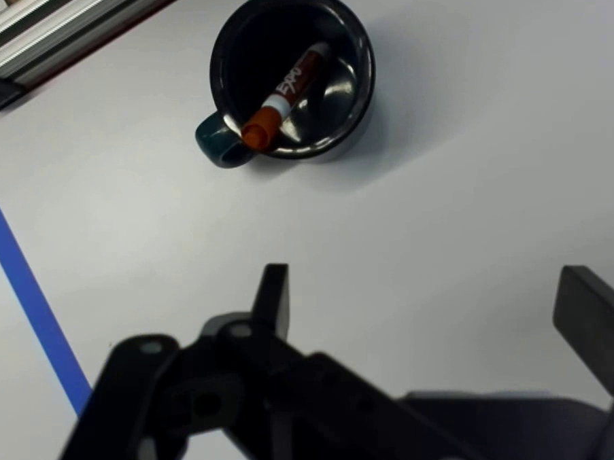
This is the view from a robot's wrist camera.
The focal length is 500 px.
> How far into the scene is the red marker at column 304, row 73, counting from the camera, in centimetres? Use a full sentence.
The distance from the camera to the red marker at column 304, row 73 is 33.3 cm.
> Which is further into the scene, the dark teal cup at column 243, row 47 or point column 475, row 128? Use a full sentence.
Comparing the dark teal cup at column 243, row 47 with point column 475, row 128, the object at greater depth is point column 475, row 128.
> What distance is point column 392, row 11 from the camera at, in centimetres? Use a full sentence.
The estimated depth of point column 392, row 11 from the camera is 37.9 cm.
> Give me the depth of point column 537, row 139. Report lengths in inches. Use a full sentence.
In this image, the depth of point column 537, row 139 is roughly 14.5 in.
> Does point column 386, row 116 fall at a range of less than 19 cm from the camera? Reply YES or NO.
NO
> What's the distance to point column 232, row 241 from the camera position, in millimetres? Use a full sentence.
The z-distance from the camera to point column 232, row 241 is 412 mm.
